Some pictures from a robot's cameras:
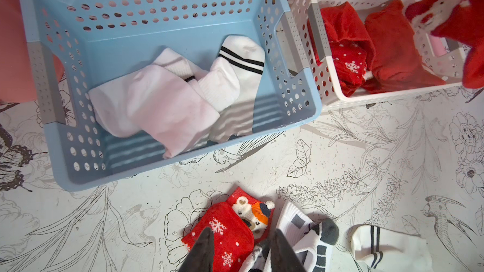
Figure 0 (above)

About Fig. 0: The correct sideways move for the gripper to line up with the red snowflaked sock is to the right.
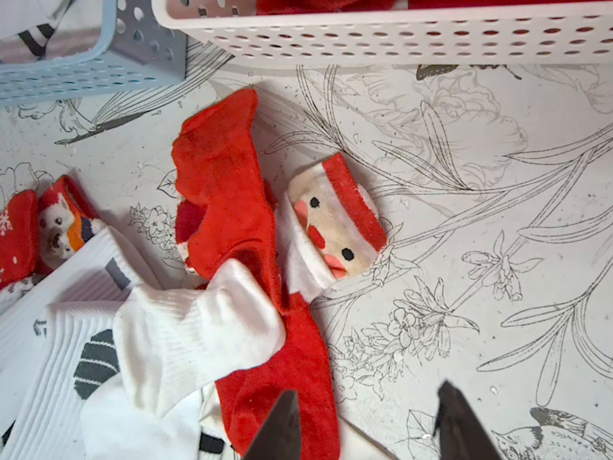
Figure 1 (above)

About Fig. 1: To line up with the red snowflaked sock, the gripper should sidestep left.
